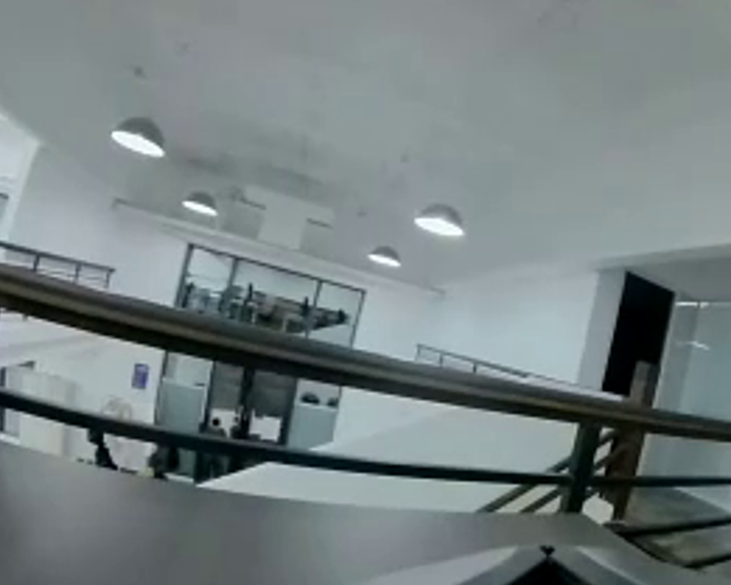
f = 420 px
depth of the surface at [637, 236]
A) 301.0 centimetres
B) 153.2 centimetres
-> A
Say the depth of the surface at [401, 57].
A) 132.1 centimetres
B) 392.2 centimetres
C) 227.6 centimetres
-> B
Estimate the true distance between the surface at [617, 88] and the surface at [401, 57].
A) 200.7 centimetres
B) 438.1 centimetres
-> A
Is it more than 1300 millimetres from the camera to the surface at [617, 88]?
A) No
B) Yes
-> B
